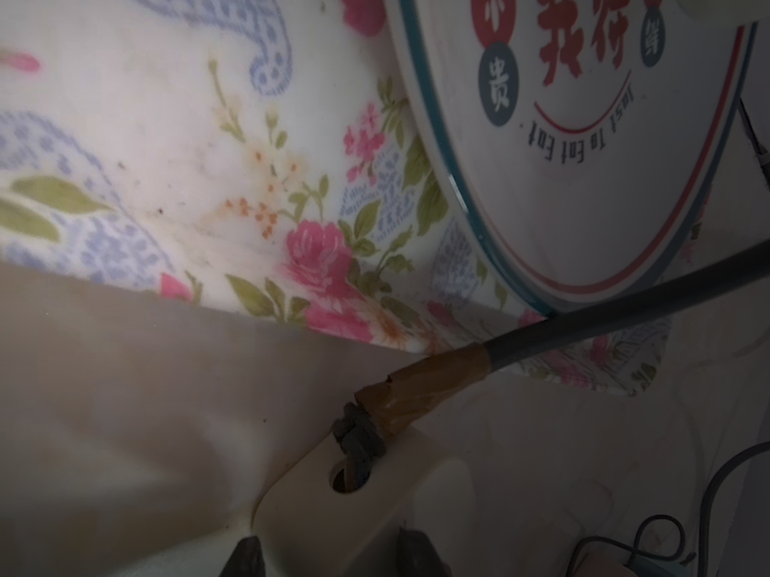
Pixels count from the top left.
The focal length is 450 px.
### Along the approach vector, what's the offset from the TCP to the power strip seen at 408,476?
Approximately 10 mm.

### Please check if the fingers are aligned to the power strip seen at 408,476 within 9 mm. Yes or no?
No.

